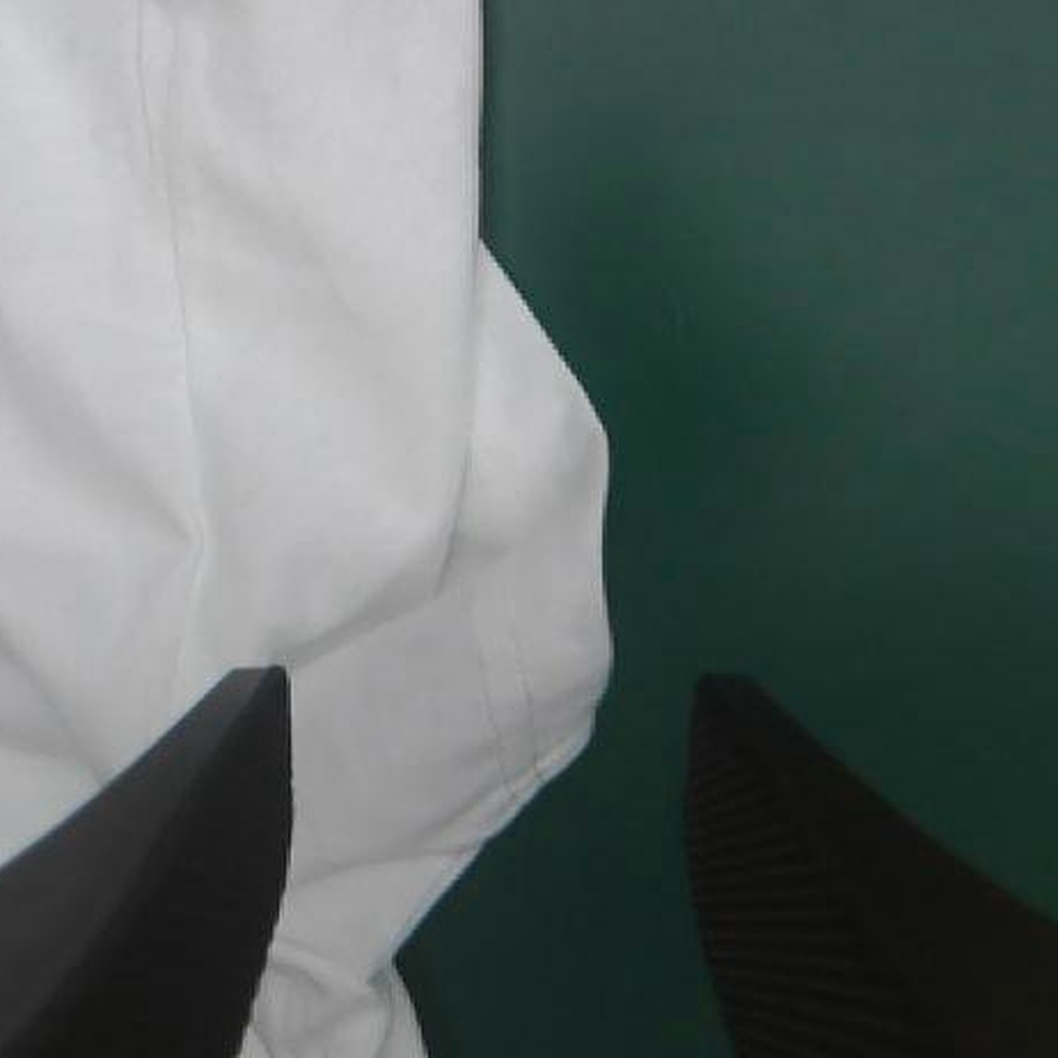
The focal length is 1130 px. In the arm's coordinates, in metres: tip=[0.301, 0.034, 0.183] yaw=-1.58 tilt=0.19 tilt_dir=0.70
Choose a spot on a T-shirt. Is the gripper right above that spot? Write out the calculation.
T-shirt: pixel (92, 303)
Spot straight below the gripper: (550, 506)
Error right in the image: about -0.086 m
Error up in the image: about 0.038 m
Image right, in the arm's axes = (cos(yaw), sin(yaw)) = (cos(-1.58), sin(-1.58)) = (-0.009, -1.000)
Image up, in the arm's axes = (-sin(yaw), cos(yaw)) = (1.000, -0.009)
Move = error right * image right + error up * image up = -0.086 * (-0.009, -1.000) + 0.038 * (1.000, -0.009) = (0.039, 0.086) m
New position = tip + move = (0.301, 0.034) + (0.039, 0.086) = (0.340, 0.120) m
Length of the move = sqrt(0.039^2 + 0.086^2) = 0.094 m
Lined up (within 0.02 m)? 0.094 >= 0.02, so no
